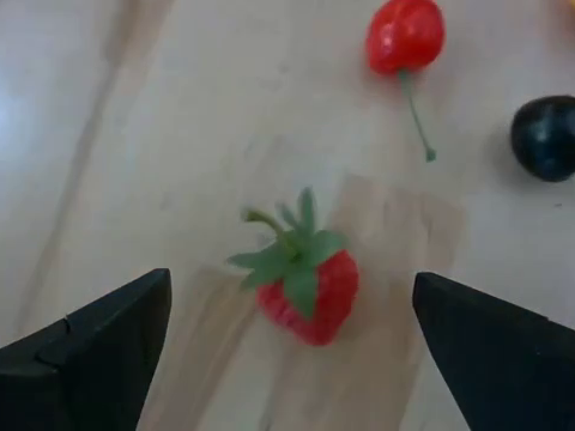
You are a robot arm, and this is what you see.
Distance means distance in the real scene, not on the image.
Measured point to point, point 112,120 and point 447,304 are 13.7cm apart.
Point 557,182 has a depth from the camera of 13.5cm.
The estimated distance from point 240,313 to point 326,155 is 6.5cm.
The distance between the camera and point 112,120 comes out to 15.2cm.
